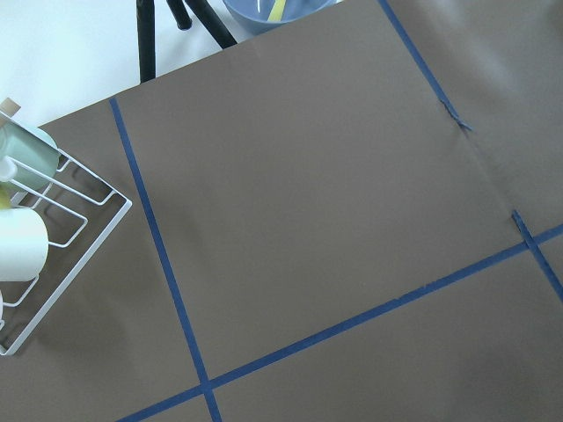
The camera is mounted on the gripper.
What's the camera depth reading for the spot at x=406, y=24? (in cm)

~55.5 cm

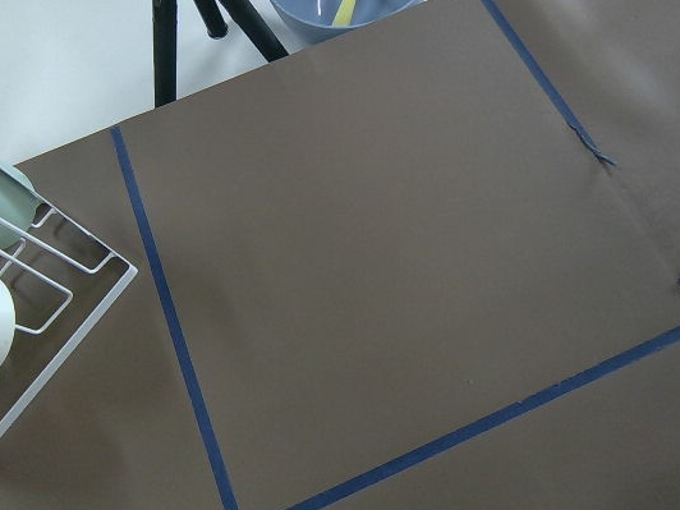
What's the camera depth reading for the spot at x=238, y=229? (in cm)

~53.7 cm

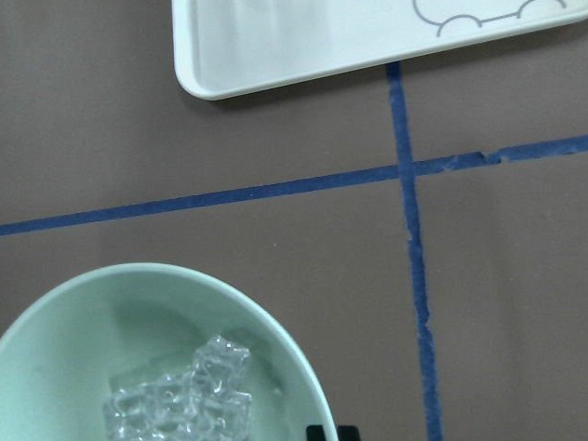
What's the camera depth reading for the spot at x=403, y=355? (in cm)

~28.5 cm

